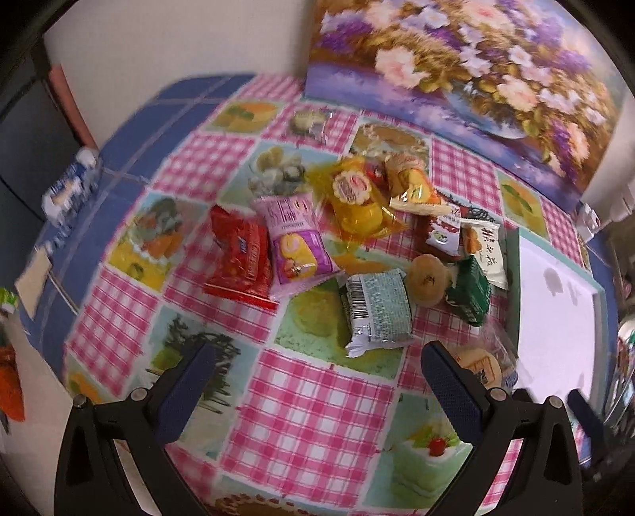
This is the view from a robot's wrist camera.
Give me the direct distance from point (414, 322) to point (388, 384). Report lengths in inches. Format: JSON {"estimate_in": 2.5}
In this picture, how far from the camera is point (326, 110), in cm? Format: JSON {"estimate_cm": 33.9}
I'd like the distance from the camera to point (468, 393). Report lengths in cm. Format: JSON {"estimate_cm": 6.5}
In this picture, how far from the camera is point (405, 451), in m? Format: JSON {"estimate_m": 0.166}
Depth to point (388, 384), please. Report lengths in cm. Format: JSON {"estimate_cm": 19.5}
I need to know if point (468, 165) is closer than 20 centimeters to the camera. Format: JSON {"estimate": false}
